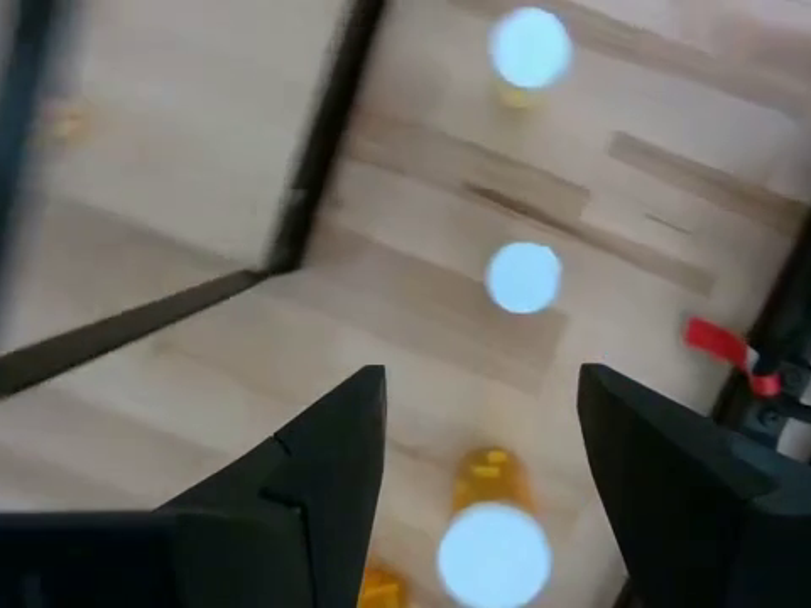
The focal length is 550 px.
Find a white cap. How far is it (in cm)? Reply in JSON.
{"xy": [492, 548], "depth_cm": 22.0}
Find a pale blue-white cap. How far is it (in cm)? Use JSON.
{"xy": [531, 39], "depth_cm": 18.6}
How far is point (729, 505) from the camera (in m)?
0.064
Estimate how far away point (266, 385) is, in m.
0.288
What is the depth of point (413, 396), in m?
0.280
